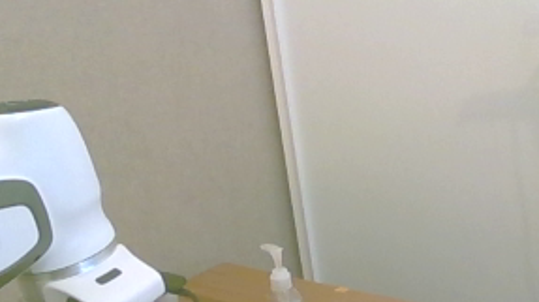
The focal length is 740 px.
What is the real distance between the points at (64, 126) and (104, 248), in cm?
10.8
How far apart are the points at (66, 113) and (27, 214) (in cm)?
9.6
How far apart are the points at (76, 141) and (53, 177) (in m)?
0.036
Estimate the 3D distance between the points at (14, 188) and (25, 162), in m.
0.027
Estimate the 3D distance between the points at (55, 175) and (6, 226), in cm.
6.1
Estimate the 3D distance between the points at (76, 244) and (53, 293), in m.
0.043
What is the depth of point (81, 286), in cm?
59.6
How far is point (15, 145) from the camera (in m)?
0.559
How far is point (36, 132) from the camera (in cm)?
56.8
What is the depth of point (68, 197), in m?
0.587
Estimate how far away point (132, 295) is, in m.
0.590
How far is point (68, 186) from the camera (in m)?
0.586
